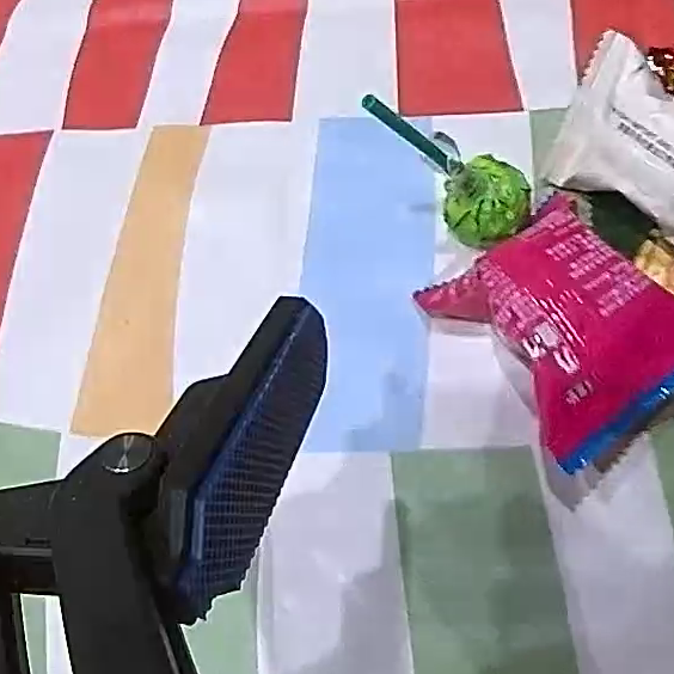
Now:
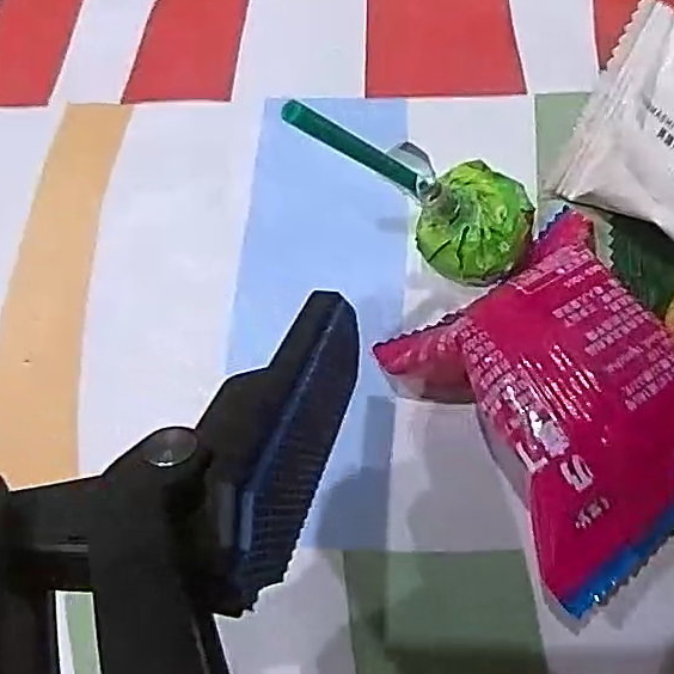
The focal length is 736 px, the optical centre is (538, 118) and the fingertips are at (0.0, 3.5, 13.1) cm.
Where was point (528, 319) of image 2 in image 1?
[529, 258]
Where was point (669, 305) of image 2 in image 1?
[636, 255]
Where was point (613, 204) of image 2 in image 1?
[590, 183]
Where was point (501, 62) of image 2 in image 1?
[503, 87]
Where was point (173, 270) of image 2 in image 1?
[250, 249]
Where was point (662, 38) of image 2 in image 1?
[620, 60]
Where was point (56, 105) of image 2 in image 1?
[143, 128]
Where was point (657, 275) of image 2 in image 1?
[623, 232]
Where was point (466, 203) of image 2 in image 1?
[481, 182]
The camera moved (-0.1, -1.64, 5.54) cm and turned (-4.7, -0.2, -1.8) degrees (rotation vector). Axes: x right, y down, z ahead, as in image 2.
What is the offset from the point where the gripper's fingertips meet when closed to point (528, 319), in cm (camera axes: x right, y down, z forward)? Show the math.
In image 1: (529, 258)
Lens distortion: small
Without the rotation = (529, 258) rotated by (4.7, 0.2, 1.8) degrees = (528, 196)
Shift in y = 196 − 319 = -123 px
Pixels from centre = 196 − 118 = 78 px
Depth = (focal length × move down − pixels from centre × move ahead) ÷ shift = (736 × (-1.64) − 78 × 5.54) ÷ (-123) = (-1207.04 − 432.12) ÷ (-123) = -1639.16 ÷ (-123) = 13.3 cm
Right of the camera = (x − centre x) × depth ÷ focal length = (528 − 538) × 13.3 ÷ 736 = -0.2 cm
Down from the camera = (y − centre y) × depth ÷ focal length = (319 − 118) × 13.3 ÷ 736 = 3.6 cm
Offset = (right, down, depth) − fingertips = (-0.2, 3.6, 13.3) − (0.0, 3.5, 13.1) = (-0.2, 0.1, 0.2) cm
Is that point where the fingertips would close? yes
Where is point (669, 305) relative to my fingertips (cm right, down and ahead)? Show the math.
In image 1: (636, 255)
Lens distortion: small
Without the rotation = (636, 255) rotated by (4.7, 0.2, 1.8) degrees = (634, 196)
Shift in y = 196 − 305 = -109 px
Pixels from centre = 196 − 118 = 78 px
Depth = (focal length × move down − pixels from centre × move ahead) ÷ shift = (736 × (-1.64) − 78 × 5.54) ÷ (-109) = (-1207.04 − 432.12) ÷ (-109) = -1639.16 ÷ (-109) = 15.0 cm
Right of the camera ≈ 2.8 cm
Down from the camera ≈ 3.9 cm
Offset = (right, down, depth) − fingertips = (2.8, 3.9, 15.0) − (0.0, 3.5, 13.1) = (2.8, 0.4, 1.9) cm
Is that point where the fingertips would close? no
